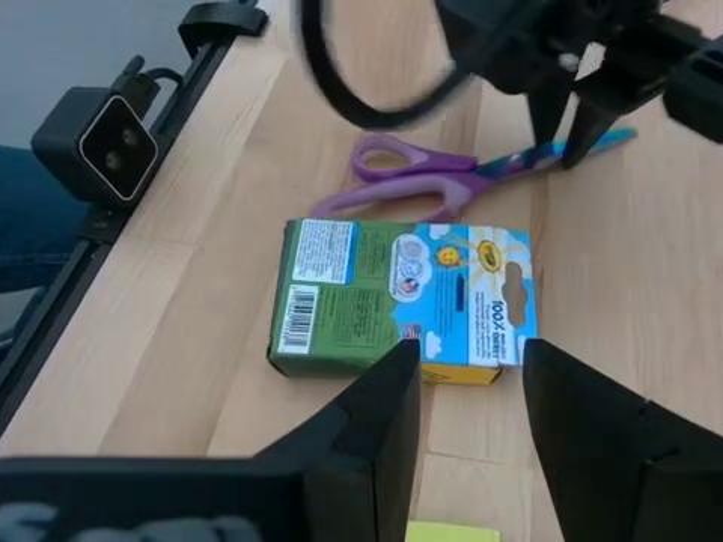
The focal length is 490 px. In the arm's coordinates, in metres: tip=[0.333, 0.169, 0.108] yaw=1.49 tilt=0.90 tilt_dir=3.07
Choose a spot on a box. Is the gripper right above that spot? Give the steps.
Box: pixel (386, 283)
Going straight down, the gripper lands at: (452, 460)
Offset right in the picture ≈ -0.029 m
Offset up in the picture ≈ 0.071 m
Picture right, in the arm's axes = (cos(yaw), sin(yaw)) = (cos(1.49), sin(1.49)) = (0.081, 0.997)
Picture up, in the arm's axes = (-sin(yaw), cos(yaw)) = (-0.997, 0.081)
Move = offset right × picture right + offset up × picture up = -0.029 × (0.081, 0.997) + 0.071 × (-0.997, 0.081) = (-0.073, -0.023) m
Target = tip + move = (0.333, 0.169) + (-0.073, -0.023) = (0.260, 0.146) m
Length of the move = √((-0.073)² + (-0.023)²) = 0.077 m
Lined up (within 0.02 m)? 0.077 ≥ 0.02, so no
